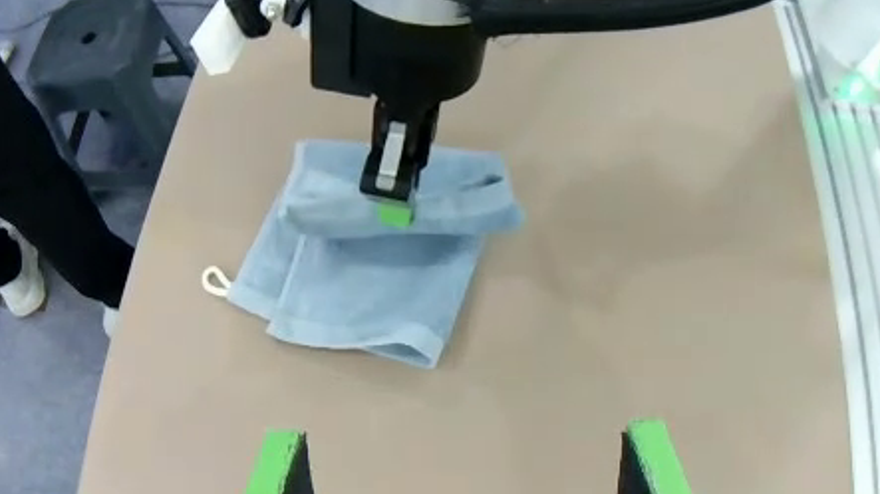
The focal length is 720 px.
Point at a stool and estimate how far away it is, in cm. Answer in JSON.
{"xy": [102, 42], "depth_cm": 133.1}
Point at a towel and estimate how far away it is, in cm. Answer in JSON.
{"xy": [354, 268], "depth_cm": 57.0}
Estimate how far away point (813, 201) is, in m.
0.607
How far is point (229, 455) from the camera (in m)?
0.505
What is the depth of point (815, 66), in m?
0.860
